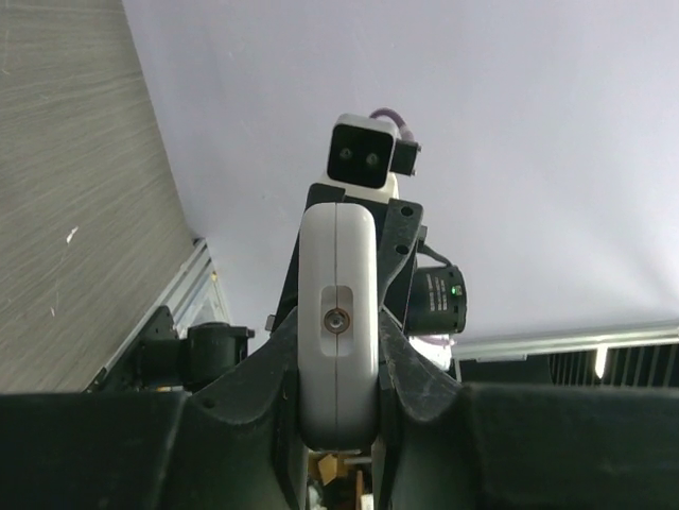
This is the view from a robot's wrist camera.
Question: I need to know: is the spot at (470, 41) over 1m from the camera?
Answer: no

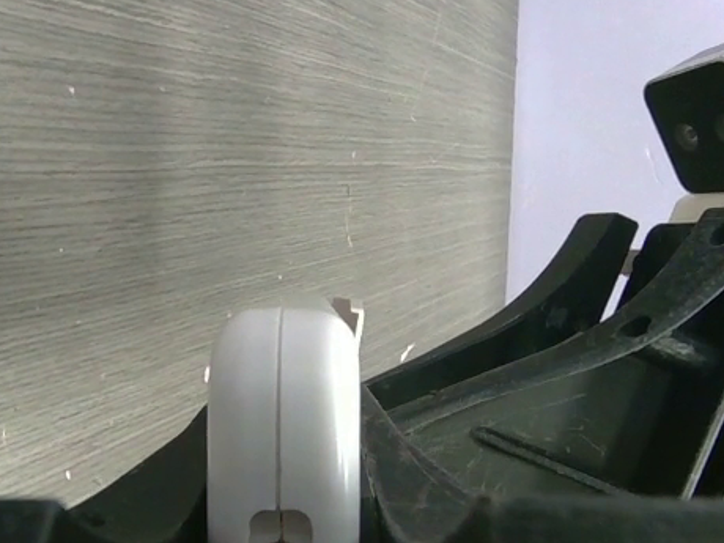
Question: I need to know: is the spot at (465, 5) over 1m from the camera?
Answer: no

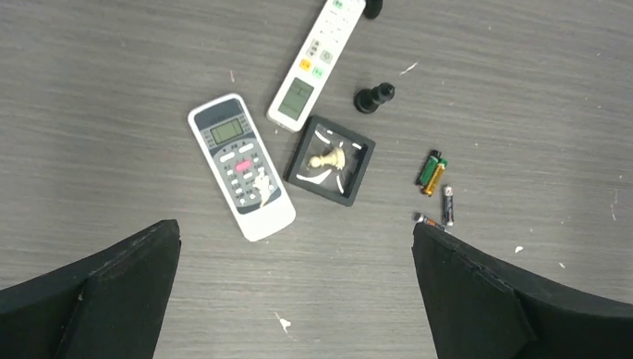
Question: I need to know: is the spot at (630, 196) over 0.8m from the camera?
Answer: no

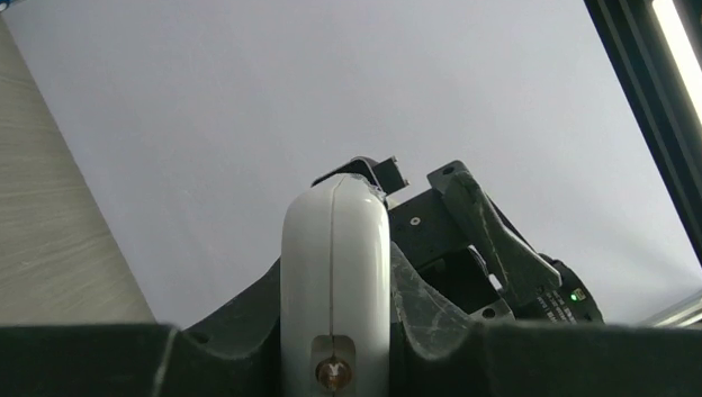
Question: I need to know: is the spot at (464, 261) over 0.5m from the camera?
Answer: no

